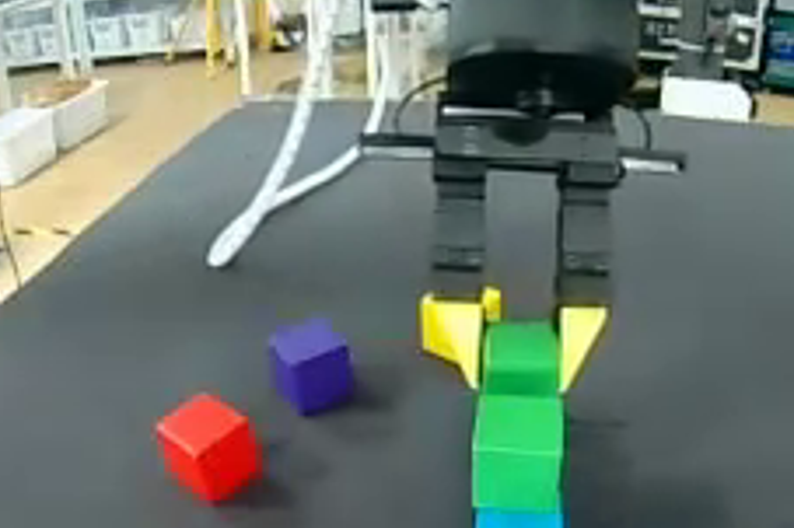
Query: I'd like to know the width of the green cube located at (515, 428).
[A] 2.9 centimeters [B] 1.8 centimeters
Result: A
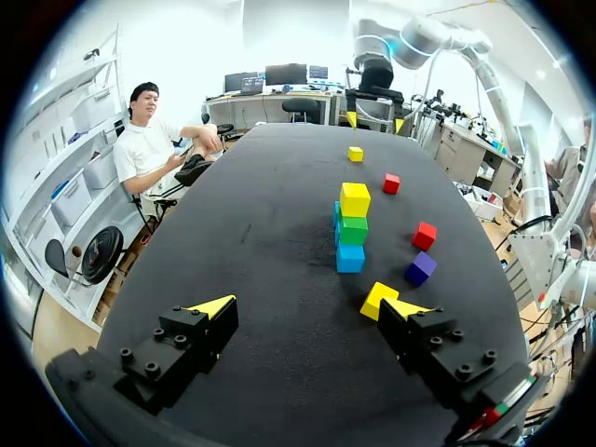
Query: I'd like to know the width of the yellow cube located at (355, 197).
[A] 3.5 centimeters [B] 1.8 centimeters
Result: A
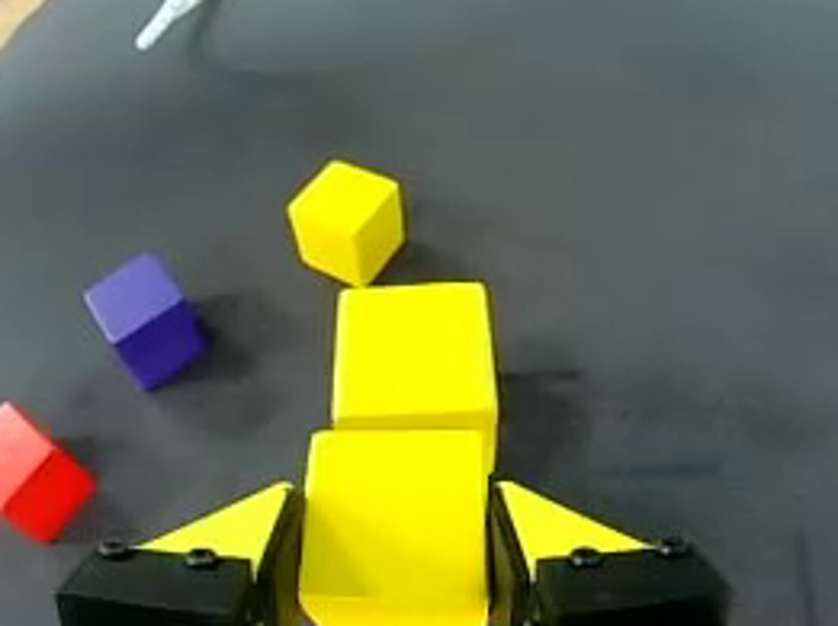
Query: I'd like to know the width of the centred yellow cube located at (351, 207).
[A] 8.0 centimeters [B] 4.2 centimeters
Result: B
